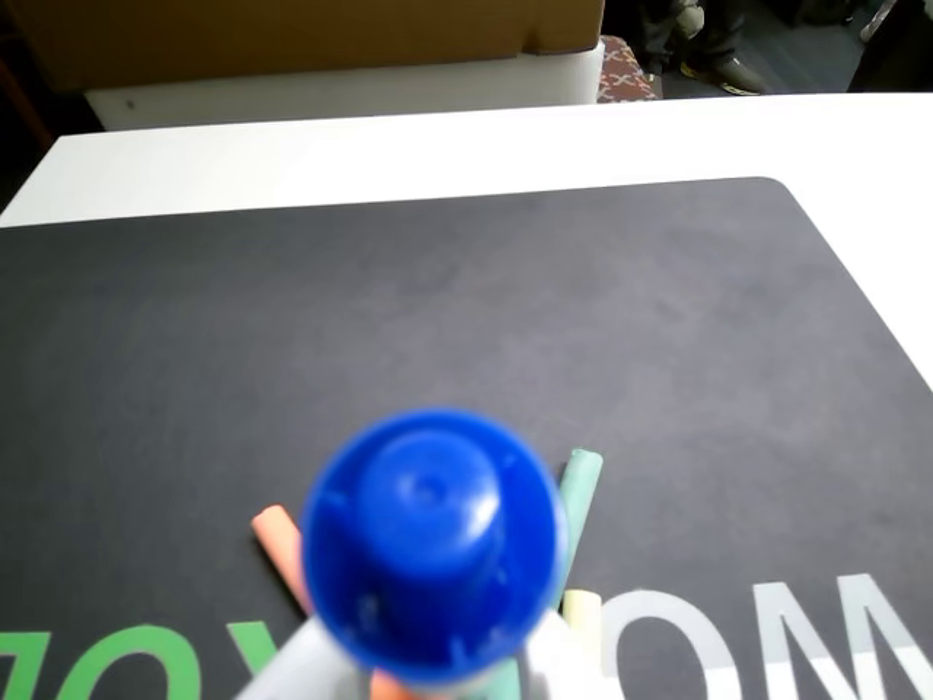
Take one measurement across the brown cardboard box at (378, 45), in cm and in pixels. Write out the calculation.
Real span ≈ 38.9 cm
Edges: (29, 45), (595, 45)
Span in the image = 595 − 29 = 566 px
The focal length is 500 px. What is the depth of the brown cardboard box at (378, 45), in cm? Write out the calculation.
Depth = focal length × real span ÷ span in the image = 500 × 38.9 ÷ 566 = 34.4 cm
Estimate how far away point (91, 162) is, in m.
0.266
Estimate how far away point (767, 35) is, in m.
1.763
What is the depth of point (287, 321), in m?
0.197
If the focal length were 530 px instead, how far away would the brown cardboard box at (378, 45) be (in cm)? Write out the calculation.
Depth = focal length × real span ÷ span in the image = 530 × 38.9 ÷ 566 = 36.4 cm
